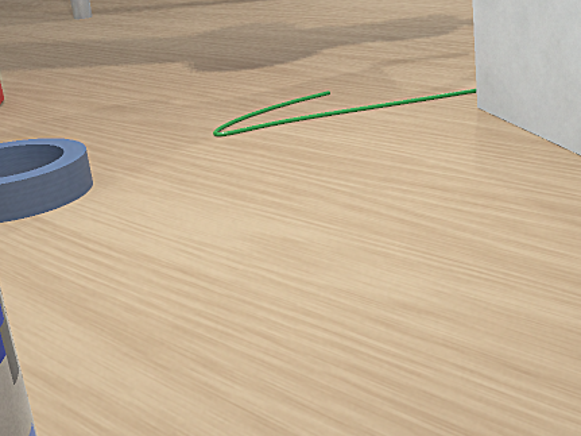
<question>camera distance: pixel [260, 398] less than pixel [143, 50]? Return a boolean.</question>
<answer>True</answer>
<question>Pixel [254, 29] or pixel [142, 323], farther from camera?</question>
<answer>Pixel [254, 29] is farther.</answer>
<question>Q: distance between pixel [143, 50] and pixel [142, 323]?</question>
<answer>I'd say 0.740 meters.</answer>
<question>Quick one: depth of pixel [14, 271]?</question>
<answer>0.504 meters.</answer>
<question>What is the distance between the camera and pixel [494, 69]?</question>
<answer>The depth is 0.667 meters.</answer>
<question>I'd like the distance from the camera to pixel [30, 195].</question>
<answer>Pixel [30, 195] sits about 0.583 meters away.</answer>
